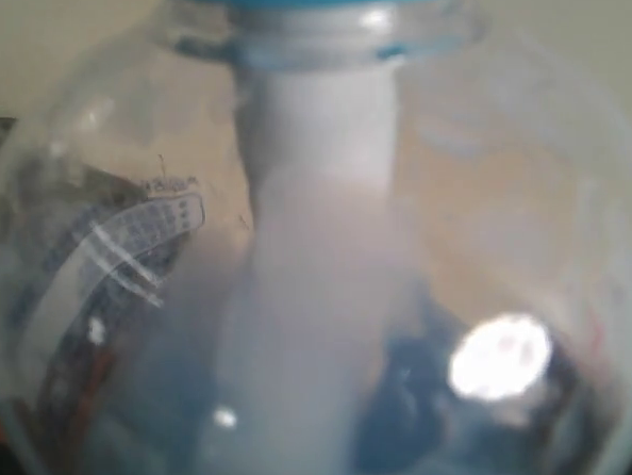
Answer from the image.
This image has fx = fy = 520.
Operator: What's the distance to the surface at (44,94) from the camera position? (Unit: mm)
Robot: 376
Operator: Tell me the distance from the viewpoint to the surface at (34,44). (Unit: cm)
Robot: 41.9
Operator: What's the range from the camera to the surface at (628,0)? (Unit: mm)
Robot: 343
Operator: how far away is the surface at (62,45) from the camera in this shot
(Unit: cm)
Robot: 42.5
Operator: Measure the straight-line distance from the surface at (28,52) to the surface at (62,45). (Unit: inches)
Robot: 1.0
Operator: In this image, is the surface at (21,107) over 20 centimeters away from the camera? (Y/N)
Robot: Y
